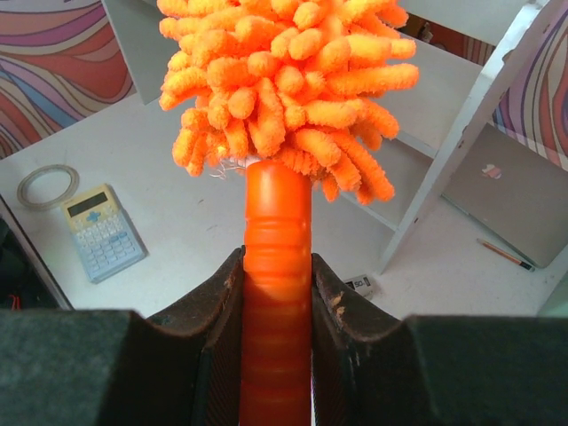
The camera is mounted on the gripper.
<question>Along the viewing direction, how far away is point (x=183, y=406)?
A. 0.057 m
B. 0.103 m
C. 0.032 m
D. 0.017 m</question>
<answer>A.</answer>
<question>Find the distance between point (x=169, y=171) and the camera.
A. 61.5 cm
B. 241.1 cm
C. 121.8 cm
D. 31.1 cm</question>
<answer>A.</answer>
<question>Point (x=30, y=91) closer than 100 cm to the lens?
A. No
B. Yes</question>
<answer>B.</answer>
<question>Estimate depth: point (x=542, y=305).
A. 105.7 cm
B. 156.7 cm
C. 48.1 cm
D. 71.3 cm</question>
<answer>C.</answer>
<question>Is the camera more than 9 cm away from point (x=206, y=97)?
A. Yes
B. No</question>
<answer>A.</answer>
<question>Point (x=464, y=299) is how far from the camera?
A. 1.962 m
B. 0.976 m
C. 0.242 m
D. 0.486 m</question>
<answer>D.</answer>
